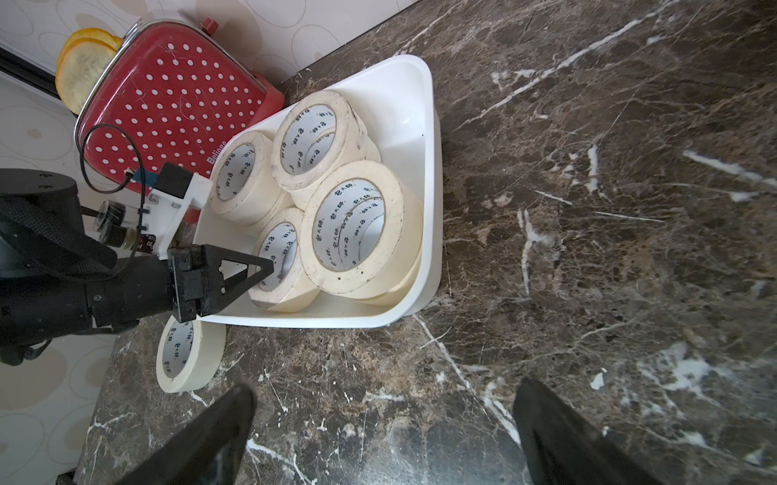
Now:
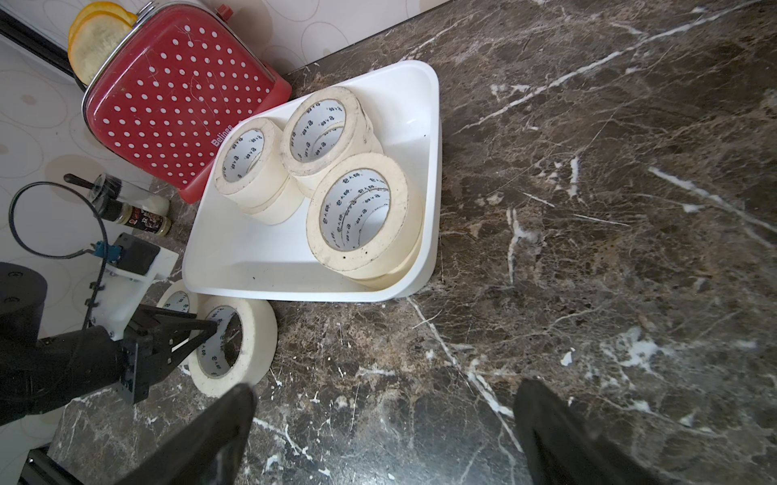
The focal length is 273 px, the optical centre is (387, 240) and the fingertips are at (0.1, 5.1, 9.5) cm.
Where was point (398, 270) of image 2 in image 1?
[400, 287]
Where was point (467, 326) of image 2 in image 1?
[480, 345]
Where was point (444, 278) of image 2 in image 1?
[452, 291]
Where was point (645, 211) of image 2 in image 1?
[682, 204]
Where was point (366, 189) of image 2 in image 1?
[362, 199]
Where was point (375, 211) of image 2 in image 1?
[374, 220]
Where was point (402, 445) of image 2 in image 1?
[415, 480]
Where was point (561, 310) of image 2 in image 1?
[588, 324]
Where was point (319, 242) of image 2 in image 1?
[313, 262]
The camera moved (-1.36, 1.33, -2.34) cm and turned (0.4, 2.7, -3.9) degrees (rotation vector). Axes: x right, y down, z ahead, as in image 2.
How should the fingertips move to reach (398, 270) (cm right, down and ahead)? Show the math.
Match in image 1: (400, 287)
Lens distortion: small
Without the rotation = (400, 287) rotated by (-0.4, -2.7, 3.9) degrees = (384, 289)
Parallax in y = 289 - 270 = 19 px
Pixels from centre = 289 - 240 = 49 px
Depth = (focal length × move down - pixels from centre × move ahead) / parallax = (273 × 1.33 - 49 × (-2.34)) / 19 = (363.09 - (-114.66)) / 19 = 477.75 / 19 = 25.1 cm
Right of the camera ≈ 1.1 cm
Down from the camera ≈ 2.6 cm
Offset = (right, down, depth) - fingertips = (1.1, 2.6, 25.1) - (0.1, 5.1, 9.5) = (1.0, -2.5, 15.6) cm
Between the fingers? no
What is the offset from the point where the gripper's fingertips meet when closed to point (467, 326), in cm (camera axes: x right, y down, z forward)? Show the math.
Match in image 1: (480, 345)
Lens distortion: small
Without the rotation = (480, 345) rotated by (-0.4, -2.7, 3.9) degrees = (459, 351)
Parallax in y = 351 - 326 = 25 px
Pixels from centre = 351 - 240 = 111 px
Depth = (focal length × move down - pixels from centre × move ahead) / parallax = (273 × 1.33 - 111 × (-2.34)) / 25 = (363.09 - (-259.74)) / 25 = 622.83 / 25 = 24.9 cm
Right of the camera ≈ 7.4 cm
Down from the camera ≈ 7.4 cm
Offset = (right, down, depth) - fingertips = (7.4, 7.4, 24.9) - (0.1, 5.1, 9.5) = (7.3, 2.3, 15.4) cm
Between the fingers? no
